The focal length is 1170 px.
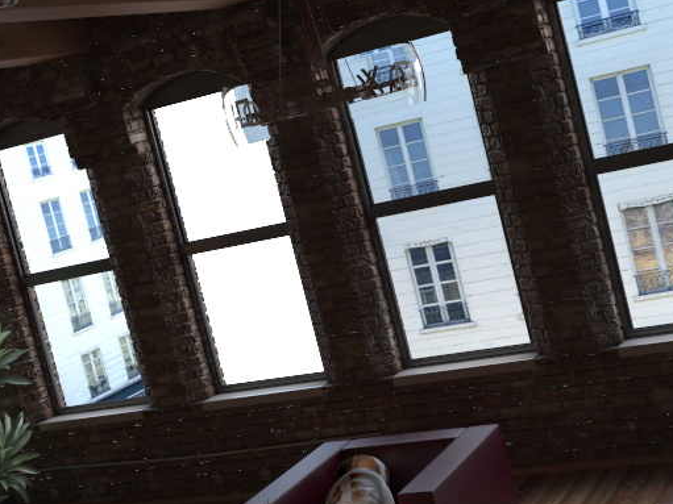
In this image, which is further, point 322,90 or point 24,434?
point 24,434

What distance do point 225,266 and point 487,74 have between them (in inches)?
93.6

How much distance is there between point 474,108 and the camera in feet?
22.4

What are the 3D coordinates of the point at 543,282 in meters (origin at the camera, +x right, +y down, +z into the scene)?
(1.19, 0.18, 6.65)

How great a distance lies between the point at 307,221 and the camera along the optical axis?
24.0 feet

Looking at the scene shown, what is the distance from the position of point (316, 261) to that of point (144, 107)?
5.42 feet

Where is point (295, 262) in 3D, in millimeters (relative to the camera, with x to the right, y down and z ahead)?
(-259, 64, 7643)

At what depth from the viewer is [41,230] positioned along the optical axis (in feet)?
28.4

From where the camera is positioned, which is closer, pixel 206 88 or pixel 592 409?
pixel 592 409

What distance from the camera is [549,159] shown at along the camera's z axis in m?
6.47

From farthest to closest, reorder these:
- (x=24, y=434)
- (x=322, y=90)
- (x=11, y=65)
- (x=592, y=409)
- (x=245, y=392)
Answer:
(x=24, y=434)
(x=245, y=392)
(x=11, y=65)
(x=592, y=409)
(x=322, y=90)

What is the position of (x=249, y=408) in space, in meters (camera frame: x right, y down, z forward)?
(-0.56, 1.02, 7.86)

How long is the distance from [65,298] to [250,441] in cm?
182

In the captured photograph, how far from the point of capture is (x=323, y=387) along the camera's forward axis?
755 centimetres

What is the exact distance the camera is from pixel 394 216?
7.22 metres

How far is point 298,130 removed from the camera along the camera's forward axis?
4303 millimetres

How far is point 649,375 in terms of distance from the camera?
21.3 feet

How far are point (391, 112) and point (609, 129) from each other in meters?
1.37

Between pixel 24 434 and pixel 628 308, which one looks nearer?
pixel 628 308

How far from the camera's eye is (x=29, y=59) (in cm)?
741

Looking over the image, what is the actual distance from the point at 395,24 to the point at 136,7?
5.31 feet

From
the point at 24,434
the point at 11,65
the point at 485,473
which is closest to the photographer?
the point at 485,473

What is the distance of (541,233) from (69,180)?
3.57 meters
